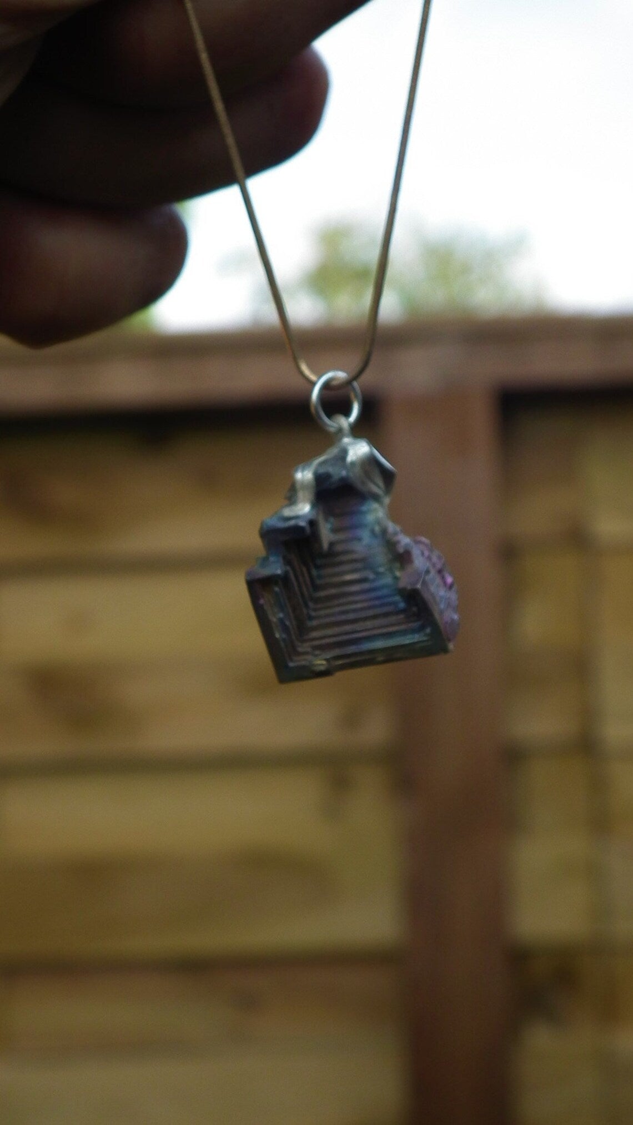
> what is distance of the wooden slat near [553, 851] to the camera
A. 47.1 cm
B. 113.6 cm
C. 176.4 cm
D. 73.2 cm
B.
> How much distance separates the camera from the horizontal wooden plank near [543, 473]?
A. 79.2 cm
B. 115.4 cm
B.
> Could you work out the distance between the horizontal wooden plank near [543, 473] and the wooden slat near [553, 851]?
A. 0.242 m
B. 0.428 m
A.
